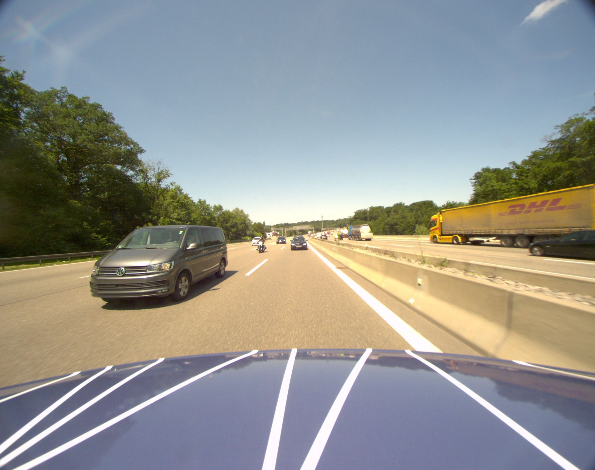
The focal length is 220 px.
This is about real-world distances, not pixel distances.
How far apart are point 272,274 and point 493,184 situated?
2748 inches

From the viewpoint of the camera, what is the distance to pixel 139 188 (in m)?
48.8

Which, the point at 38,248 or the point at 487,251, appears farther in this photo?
the point at 38,248

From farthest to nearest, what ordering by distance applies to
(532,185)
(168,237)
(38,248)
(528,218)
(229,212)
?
(229,212), (532,185), (38,248), (528,218), (168,237)

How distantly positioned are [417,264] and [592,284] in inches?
187

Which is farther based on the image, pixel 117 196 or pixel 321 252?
pixel 117 196

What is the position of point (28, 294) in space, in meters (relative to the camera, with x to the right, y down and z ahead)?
(-8.81, 1.95, 7.05)

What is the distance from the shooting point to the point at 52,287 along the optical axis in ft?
26.6

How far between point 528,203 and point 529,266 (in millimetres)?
10421

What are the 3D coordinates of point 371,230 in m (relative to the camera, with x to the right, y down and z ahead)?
(14.71, -0.91, 44.72)

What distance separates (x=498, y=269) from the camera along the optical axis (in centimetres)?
943

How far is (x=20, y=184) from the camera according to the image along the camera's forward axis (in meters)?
24.9

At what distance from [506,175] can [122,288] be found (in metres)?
84.0

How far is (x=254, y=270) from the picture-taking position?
35.6 feet

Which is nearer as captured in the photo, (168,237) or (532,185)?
(168,237)

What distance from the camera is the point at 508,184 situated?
54.6 meters

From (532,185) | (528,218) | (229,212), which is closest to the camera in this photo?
(528,218)

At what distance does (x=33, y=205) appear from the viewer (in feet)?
79.0

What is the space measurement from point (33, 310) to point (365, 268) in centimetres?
923

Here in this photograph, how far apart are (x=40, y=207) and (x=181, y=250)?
3532 centimetres

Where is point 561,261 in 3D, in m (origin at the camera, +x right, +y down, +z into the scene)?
(12.86, 1.30, 11.00)

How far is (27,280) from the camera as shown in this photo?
32.5ft

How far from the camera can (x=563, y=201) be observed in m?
14.6
